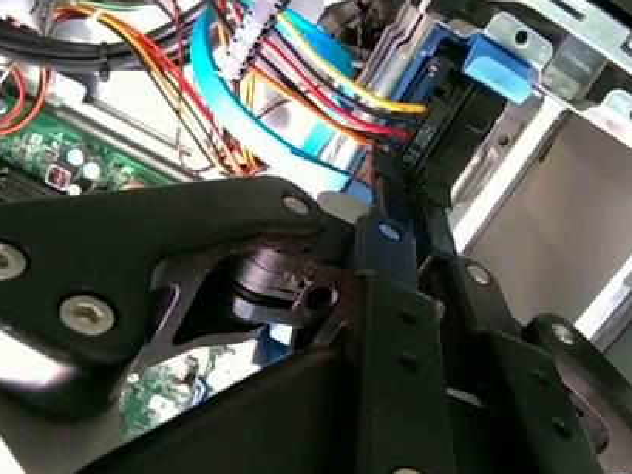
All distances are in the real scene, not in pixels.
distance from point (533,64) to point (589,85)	2.0 cm
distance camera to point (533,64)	14.8 cm
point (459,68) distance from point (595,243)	8.9 cm
